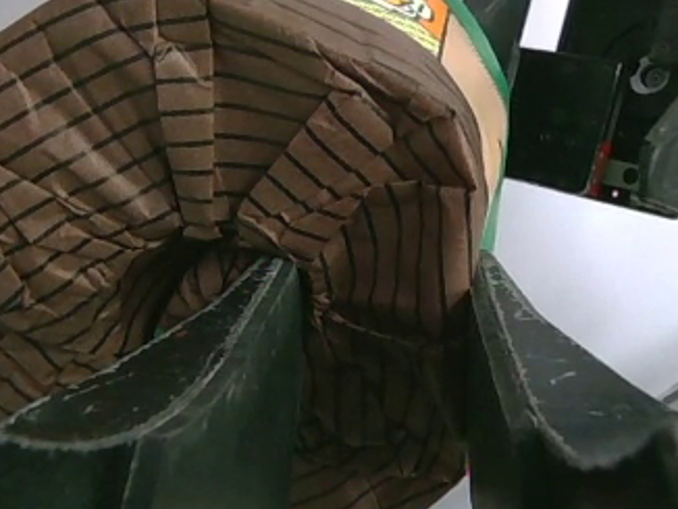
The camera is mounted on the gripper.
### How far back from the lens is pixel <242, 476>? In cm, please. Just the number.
9.7

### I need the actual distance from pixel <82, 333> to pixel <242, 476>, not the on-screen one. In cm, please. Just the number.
5.4

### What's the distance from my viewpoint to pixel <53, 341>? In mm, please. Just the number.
140

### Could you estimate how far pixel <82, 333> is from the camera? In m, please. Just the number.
0.139

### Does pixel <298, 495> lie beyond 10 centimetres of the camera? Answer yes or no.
Yes

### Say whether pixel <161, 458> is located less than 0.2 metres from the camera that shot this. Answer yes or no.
Yes

